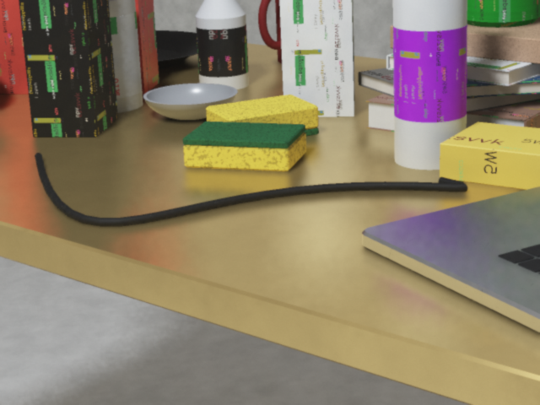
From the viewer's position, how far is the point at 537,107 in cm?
109.0

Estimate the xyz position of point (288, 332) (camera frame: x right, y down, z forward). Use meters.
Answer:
(0.012, 0.080, 0.758)

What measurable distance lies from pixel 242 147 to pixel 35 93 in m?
0.241

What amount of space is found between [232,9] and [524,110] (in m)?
0.369

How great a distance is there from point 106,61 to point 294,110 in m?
0.199

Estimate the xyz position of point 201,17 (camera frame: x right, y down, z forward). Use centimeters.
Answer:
(-7.3, -19.8, 131.1)

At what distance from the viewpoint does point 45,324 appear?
2501 millimetres

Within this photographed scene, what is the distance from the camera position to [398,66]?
100.3 cm

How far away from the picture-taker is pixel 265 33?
55.49 inches

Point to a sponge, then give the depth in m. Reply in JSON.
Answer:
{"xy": [245, 146], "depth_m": 1.026}

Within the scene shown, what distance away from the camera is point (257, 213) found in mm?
923

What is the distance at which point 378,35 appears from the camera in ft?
12.504

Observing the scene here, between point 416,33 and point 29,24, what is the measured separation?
1.223 feet

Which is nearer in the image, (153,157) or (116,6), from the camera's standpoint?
(153,157)

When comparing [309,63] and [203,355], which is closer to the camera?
[309,63]

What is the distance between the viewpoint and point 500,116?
1.064 m

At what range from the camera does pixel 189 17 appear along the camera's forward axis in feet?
13.243

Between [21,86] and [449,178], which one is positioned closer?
[449,178]
